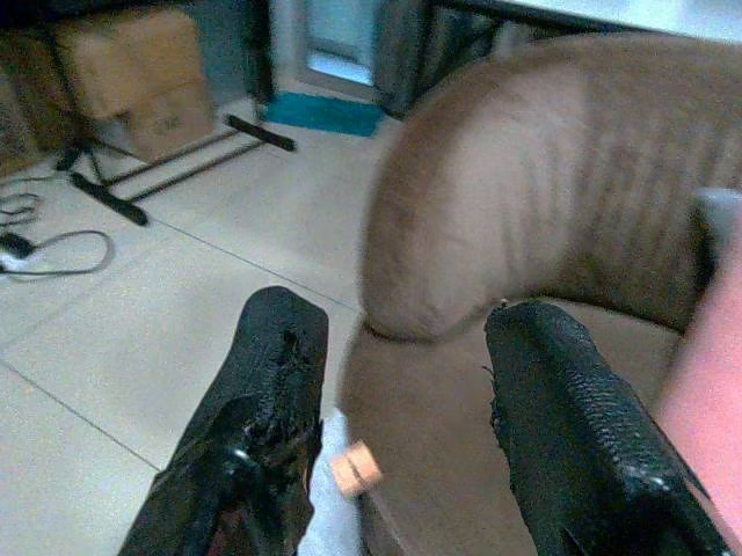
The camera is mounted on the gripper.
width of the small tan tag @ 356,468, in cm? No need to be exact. 5 cm
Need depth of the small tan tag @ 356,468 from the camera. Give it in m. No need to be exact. 0.52 m
